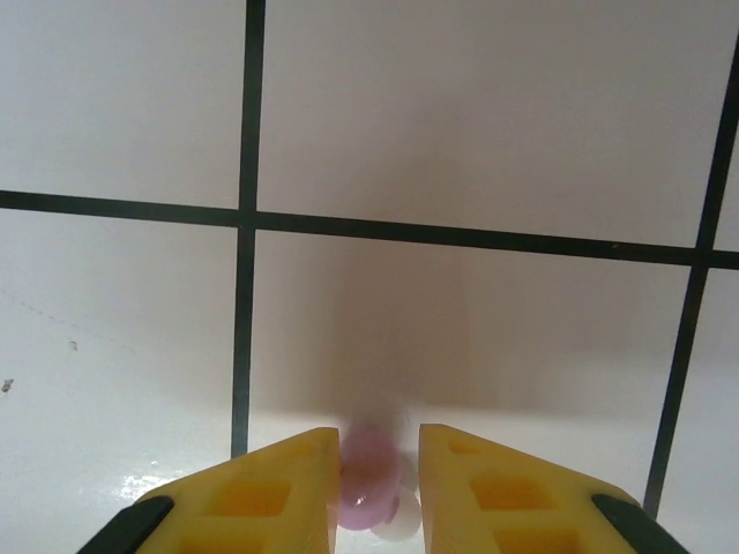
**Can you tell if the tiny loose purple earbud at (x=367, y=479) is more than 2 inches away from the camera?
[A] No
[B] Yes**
B

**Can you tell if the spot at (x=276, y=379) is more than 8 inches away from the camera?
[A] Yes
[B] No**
B

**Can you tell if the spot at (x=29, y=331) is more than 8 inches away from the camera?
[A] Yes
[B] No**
B

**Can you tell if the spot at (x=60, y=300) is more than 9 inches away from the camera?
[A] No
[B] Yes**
A

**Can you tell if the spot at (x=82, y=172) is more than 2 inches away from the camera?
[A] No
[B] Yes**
B

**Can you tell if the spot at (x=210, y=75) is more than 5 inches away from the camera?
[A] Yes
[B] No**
B

